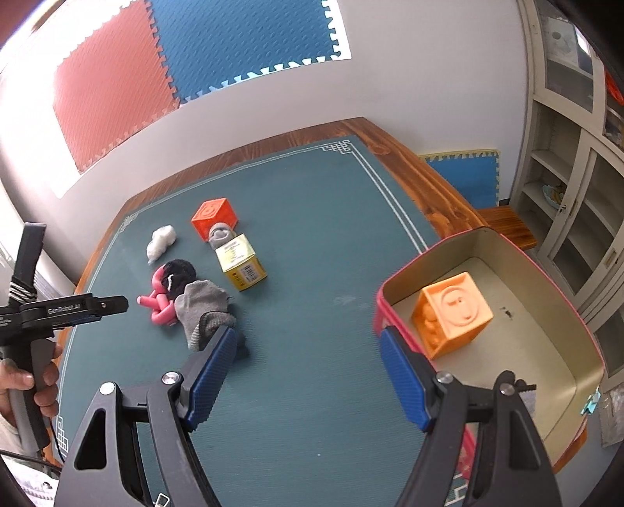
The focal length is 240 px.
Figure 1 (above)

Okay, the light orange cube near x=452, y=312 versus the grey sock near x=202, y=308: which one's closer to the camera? light orange cube
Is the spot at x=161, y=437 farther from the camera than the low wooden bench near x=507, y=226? no
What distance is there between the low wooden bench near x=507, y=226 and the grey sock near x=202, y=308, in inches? 37.8
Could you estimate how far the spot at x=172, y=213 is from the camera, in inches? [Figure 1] 20.7
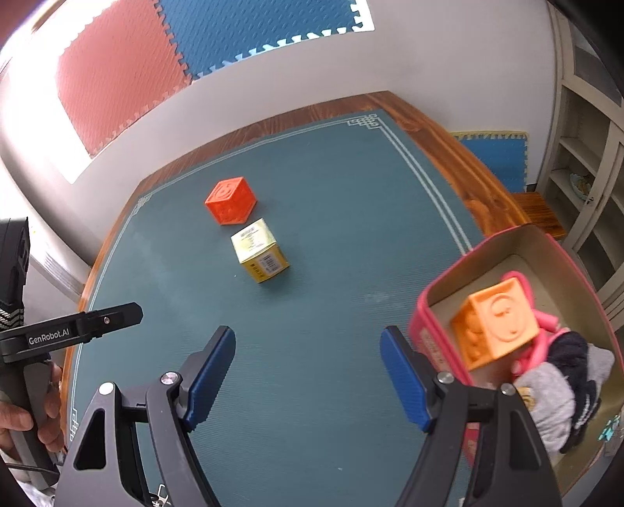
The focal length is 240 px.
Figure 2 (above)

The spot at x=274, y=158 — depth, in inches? 18.3
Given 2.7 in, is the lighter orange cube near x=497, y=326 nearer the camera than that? no
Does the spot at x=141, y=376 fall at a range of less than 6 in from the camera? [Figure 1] no
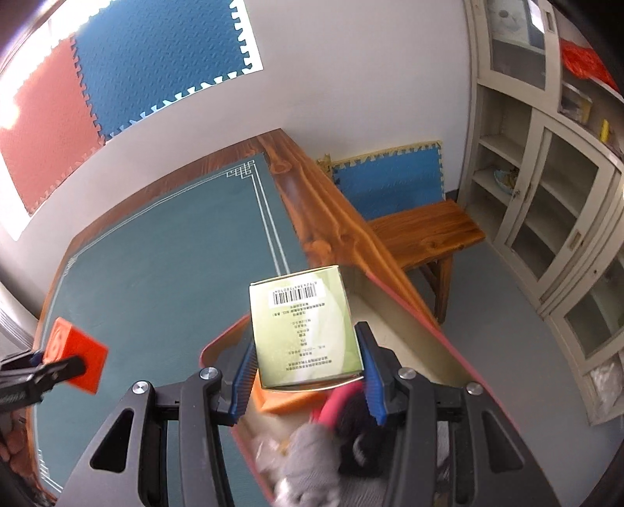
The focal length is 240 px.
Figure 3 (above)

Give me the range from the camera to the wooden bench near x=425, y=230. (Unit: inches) 28.1
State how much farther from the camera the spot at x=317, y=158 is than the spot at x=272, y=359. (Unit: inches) 29.5
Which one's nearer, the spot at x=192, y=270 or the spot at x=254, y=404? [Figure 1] spot at x=254, y=404
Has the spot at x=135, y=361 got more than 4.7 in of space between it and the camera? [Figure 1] yes
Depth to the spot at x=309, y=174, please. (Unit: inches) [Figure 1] 18.8
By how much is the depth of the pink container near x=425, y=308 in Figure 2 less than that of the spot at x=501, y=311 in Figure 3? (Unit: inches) 28.8
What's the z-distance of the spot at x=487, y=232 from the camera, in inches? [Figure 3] 44.0
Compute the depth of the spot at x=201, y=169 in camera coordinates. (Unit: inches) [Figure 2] 22.1
